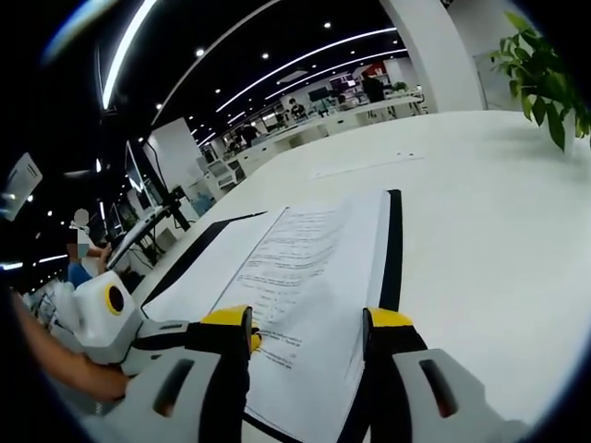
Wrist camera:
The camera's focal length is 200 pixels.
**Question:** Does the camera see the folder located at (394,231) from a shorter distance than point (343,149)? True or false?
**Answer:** true

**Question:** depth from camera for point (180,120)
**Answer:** Depth: 375.0 centimeters.

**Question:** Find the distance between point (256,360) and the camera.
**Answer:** Around 12.9 centimeters.

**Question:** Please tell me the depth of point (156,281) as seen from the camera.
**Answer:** Approximately 37.8 centimeters.

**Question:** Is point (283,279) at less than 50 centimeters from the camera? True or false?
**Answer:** true

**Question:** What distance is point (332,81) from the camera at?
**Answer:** About 376.6 centimeters from the camera.

